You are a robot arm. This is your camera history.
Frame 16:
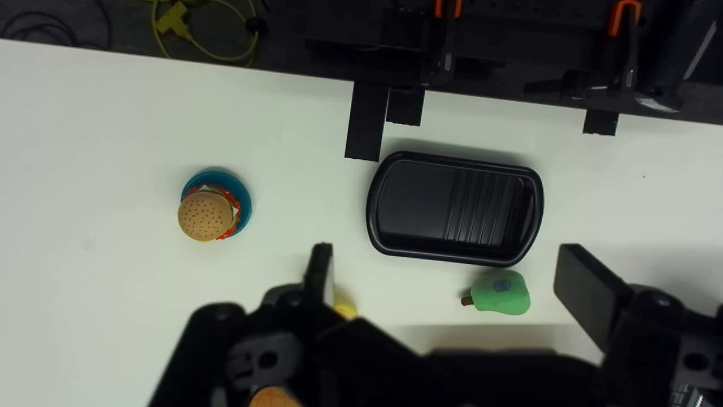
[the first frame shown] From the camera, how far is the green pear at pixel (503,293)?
About 60.7 centimeters from the camera.
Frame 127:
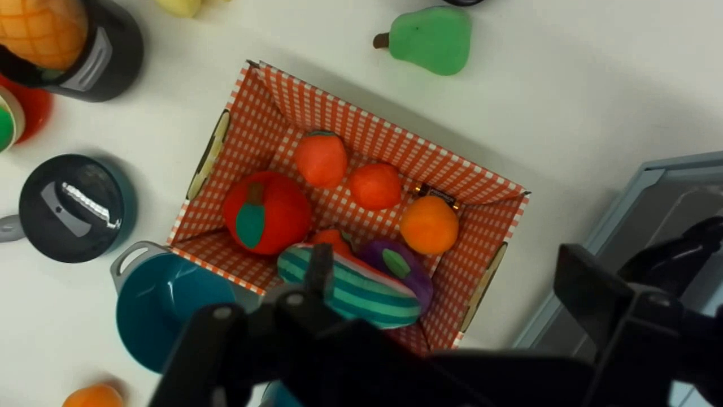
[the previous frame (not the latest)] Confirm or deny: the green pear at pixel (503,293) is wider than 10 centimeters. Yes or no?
no
